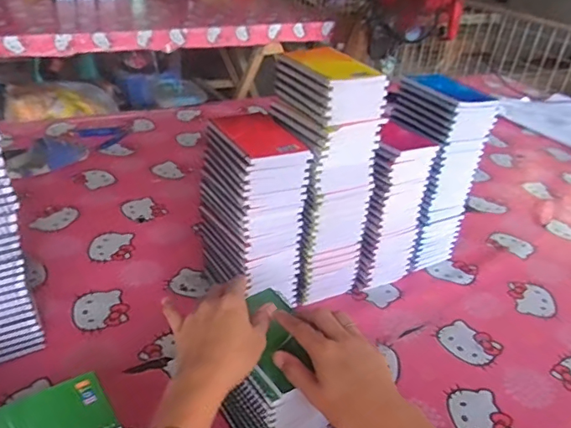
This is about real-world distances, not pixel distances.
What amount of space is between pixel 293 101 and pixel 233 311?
310 millimetres

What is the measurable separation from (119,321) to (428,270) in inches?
20.45

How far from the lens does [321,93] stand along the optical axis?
24.19 inches

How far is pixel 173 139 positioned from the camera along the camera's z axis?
1.24m

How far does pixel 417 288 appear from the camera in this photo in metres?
0.83

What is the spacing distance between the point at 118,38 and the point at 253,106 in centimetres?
111.4

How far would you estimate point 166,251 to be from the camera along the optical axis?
85.6 centimetres

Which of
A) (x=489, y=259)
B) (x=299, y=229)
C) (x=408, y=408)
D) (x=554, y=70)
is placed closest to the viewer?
(x=408, y=408)

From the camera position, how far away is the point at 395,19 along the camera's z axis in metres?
2.47

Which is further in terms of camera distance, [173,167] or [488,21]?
[488,21]

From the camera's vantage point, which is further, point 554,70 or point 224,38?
point 224,38

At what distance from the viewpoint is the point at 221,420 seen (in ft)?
1.88

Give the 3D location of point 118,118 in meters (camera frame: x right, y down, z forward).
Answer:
(-0.424, -0.243, 1.298)

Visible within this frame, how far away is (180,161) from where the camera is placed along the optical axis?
1152 millimetres

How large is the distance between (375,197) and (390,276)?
0.566ft

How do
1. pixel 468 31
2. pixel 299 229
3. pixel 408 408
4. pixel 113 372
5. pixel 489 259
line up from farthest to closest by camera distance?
pixel 468 31 > pixel 489 259 > pixel 299 229 > pixel 113 372 > pixel 408 408

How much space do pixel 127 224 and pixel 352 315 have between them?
435mm

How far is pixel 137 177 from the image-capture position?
3.506 feet

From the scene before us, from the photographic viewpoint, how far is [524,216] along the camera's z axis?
1.09 m

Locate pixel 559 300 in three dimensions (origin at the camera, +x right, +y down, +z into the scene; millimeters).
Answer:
(457, 144, 850)

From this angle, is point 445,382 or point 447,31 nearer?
point 445,382

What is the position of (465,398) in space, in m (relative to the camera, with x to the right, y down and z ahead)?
(0.230, 0.235, 0.650)

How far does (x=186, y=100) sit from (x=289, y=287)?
6.575ft
